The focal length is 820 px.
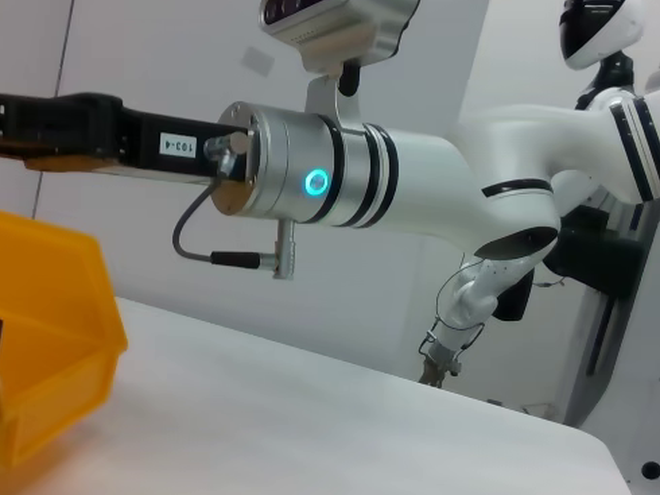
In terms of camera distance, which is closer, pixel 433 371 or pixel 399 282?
pixel 399 282

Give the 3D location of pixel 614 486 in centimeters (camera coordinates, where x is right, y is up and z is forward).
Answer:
(21.4, -18.0, 64.1)

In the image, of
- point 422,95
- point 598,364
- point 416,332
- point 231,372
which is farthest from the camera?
point 416,332

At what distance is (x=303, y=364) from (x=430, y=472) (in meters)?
0.191

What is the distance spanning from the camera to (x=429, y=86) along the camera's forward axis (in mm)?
775

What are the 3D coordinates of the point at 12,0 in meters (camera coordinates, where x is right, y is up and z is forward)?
(-0.293, 0.228, 0.748)

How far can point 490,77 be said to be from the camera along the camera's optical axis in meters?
2.490

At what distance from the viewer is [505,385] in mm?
2571

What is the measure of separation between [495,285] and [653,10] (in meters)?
1.080

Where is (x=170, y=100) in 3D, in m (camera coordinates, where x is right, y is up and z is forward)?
(-0.157, 0.145, 0.801)

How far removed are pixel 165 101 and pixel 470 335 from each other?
1315mm

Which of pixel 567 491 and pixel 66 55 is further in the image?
pixel 66 55

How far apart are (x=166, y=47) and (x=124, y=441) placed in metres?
0.425

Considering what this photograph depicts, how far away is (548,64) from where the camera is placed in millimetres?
2452

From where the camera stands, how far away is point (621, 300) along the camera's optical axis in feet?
6.298

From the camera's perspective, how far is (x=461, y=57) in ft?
2.520

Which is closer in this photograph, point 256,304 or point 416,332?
point 256,304

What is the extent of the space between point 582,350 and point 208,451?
1.621 m

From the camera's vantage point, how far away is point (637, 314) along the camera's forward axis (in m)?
1.896

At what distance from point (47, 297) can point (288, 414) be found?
0.681 ft

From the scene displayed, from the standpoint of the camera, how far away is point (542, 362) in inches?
100.24

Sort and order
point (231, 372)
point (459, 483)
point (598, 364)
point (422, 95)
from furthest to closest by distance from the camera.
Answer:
point (598, 364) > point (422, 95) > point (231, 372) > point (459, 483)

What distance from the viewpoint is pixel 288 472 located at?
52.6 cm
